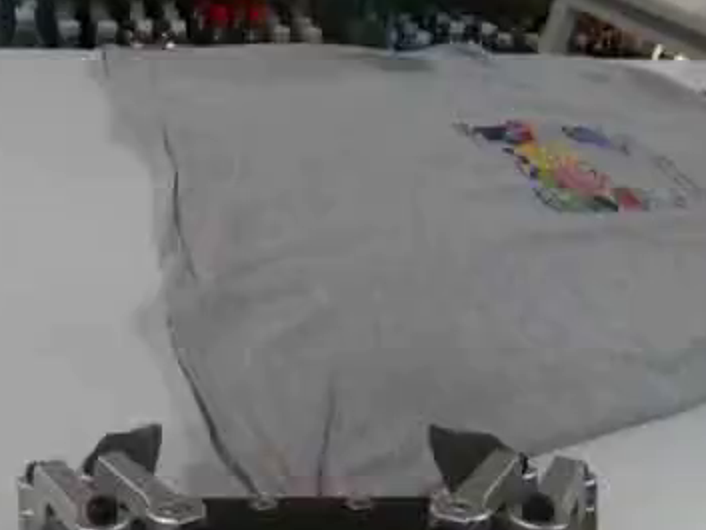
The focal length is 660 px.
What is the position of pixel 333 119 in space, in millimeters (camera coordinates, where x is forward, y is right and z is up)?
(509, -17, 111)

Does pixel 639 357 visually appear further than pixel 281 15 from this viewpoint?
No

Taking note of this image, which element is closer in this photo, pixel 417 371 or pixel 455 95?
pixel 417 371

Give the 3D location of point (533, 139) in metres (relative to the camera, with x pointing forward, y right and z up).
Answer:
(0.545, 0.139, 0.099)

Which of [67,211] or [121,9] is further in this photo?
[121,9]

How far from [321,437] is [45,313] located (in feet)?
0.446

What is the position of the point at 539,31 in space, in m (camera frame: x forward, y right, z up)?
(1.688, 0.443, 0.568)

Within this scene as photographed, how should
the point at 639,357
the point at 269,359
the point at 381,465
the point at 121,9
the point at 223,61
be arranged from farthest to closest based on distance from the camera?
the point at 121,9, the point at 223,61, the point at 639,357, the point at 269,359, the point at 381,465

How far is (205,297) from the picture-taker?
0.311 metres

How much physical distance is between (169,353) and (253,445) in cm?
6.1

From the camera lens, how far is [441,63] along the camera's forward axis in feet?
2.209

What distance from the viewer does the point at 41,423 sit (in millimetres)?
232

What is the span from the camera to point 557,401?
0.298 meters

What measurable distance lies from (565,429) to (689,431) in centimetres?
5.8

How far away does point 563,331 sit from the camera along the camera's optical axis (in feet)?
1.122

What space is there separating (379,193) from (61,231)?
19.6 cm

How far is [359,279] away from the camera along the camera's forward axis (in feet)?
1.137

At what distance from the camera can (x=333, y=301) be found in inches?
12.80

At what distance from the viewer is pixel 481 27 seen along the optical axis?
1574 mm

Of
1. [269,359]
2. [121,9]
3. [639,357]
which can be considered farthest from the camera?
[121,9]

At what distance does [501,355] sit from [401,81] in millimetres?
357

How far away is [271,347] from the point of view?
288mm

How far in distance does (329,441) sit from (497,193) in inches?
10.14
